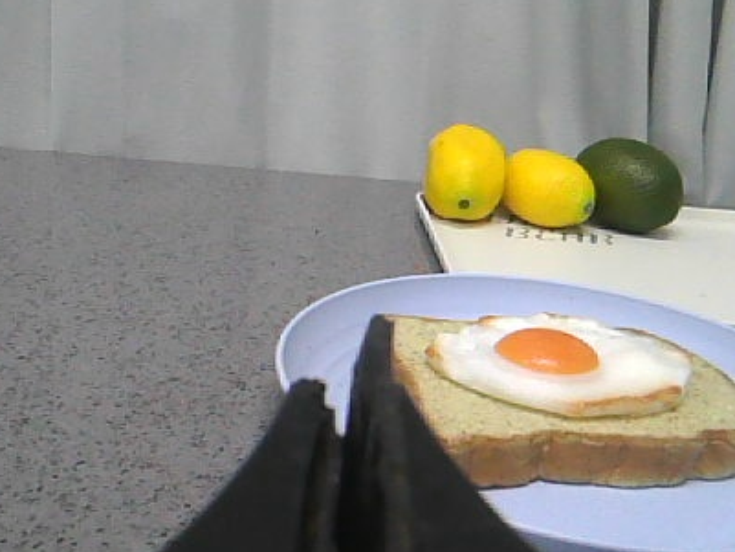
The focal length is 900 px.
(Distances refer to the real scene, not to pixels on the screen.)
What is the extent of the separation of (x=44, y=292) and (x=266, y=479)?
403mm

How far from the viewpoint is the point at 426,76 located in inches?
30.31

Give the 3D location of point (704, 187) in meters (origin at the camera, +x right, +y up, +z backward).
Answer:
(0.308, 0.081, -0.826)

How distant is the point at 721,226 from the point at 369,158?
296 millimetres

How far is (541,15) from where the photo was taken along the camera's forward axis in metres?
0.763

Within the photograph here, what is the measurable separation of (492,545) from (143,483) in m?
0.249

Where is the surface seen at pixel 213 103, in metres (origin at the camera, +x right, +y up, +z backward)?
(-0.132, 0.148, -0.764)

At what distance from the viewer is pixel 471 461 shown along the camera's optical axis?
0.307 metres

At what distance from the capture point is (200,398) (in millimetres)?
370

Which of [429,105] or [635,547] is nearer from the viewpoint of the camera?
[635,547]

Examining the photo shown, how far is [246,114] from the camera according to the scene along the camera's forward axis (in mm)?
769

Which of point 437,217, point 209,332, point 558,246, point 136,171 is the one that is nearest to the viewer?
point 209,332

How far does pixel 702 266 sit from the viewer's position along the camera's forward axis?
0.614 meters

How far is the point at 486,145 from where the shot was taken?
25.81 inches

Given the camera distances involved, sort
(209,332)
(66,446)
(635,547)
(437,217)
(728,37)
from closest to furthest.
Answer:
(635,547) → (66,446) → (209,332) → (437,217) → (728,37)

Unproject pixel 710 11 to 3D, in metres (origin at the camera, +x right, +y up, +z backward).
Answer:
(0.292, 0.226, -0.768)

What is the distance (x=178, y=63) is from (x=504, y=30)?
278mm

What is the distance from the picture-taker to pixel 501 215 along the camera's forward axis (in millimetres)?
695

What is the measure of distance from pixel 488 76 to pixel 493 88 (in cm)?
1.2

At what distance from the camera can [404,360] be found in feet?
1.184

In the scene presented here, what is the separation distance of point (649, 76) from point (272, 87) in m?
0.328

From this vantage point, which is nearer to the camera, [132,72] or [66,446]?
[66,446]

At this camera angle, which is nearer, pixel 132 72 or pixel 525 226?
pixel 525 226
